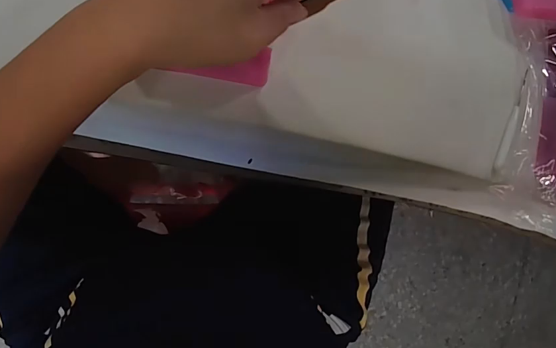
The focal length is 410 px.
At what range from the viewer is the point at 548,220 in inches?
15.87

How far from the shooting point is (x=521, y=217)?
0.422 meters

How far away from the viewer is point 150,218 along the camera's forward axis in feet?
1.881

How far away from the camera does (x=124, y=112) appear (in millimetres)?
327

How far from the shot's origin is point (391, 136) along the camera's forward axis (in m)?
0.363

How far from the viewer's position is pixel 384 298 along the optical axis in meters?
1.150

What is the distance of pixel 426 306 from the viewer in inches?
46.58

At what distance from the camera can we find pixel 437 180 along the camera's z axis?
41.1 cm

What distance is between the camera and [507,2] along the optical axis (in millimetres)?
399
